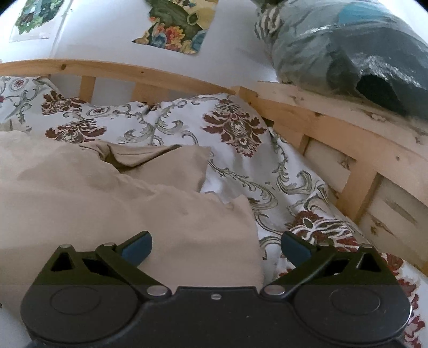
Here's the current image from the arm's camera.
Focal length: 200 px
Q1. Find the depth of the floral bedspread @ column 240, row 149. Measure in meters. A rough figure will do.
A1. 0.41 metres

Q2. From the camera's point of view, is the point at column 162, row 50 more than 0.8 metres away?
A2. no

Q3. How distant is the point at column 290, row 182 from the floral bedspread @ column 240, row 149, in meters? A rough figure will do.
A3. 0.13 metres

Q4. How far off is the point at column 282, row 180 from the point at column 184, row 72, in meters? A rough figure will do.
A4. 0.52 metres

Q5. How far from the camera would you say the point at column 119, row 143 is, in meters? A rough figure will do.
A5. 0.36 metres

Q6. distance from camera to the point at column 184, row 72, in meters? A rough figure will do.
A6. 0.61 metres

